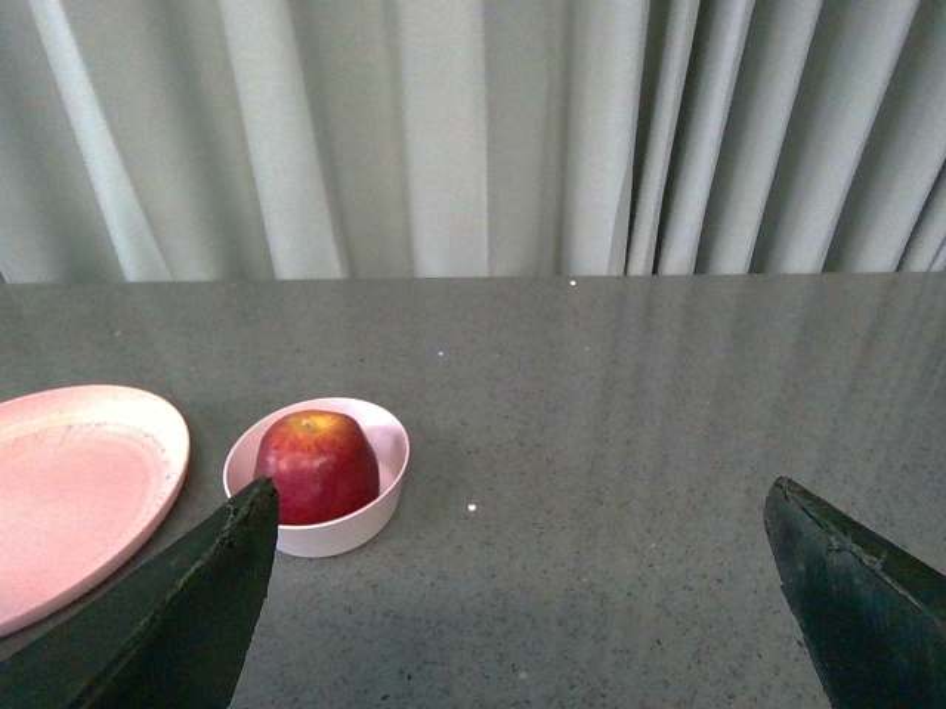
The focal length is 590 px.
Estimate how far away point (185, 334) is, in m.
0.62
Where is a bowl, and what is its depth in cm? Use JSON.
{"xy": [333, 538], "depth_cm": 35.3}
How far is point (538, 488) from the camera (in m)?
0.42
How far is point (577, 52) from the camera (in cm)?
58.9
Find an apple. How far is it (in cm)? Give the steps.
Location: (320, 461)
Endpoints: (288, 414), (339, 516)
Apparent size = √((339 - 288)² + (516 - 414)²) = 114 px
Physical size ≈ 7.2 cm
Depth = focal length · physical size / apparent size = 590 · 7.2 / 114 = 37.3 cm
